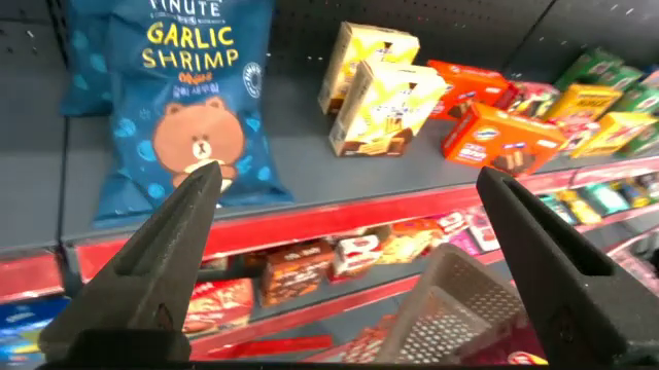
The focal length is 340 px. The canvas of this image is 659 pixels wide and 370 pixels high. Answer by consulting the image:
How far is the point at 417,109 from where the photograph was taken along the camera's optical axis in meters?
0.44

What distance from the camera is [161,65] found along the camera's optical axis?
0.957 ft

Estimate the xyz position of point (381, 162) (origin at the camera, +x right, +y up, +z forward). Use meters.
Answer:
(0.080, 0.025, 0.490)

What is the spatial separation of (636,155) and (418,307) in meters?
0.72

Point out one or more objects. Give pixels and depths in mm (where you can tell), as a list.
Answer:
- blue shrimp chip bag (191,103): 298 mm
- grey mesh basket (452,307)

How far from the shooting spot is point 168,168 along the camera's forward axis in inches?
12.06

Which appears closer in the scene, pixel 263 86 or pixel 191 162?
pixel 191 162

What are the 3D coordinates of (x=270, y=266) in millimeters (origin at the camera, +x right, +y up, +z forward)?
(-96, -151, 590)

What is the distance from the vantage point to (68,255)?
301 millimetres

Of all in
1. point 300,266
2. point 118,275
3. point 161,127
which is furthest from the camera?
point 300,266

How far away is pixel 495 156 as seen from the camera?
536 mm

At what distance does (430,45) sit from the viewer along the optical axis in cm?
62.2

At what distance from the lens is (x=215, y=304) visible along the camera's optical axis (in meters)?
0.57

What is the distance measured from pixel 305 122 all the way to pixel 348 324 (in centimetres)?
73.5

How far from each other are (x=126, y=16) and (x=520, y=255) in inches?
12.73

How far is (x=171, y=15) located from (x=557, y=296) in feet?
1.09

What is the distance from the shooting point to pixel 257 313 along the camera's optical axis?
0.68 metres
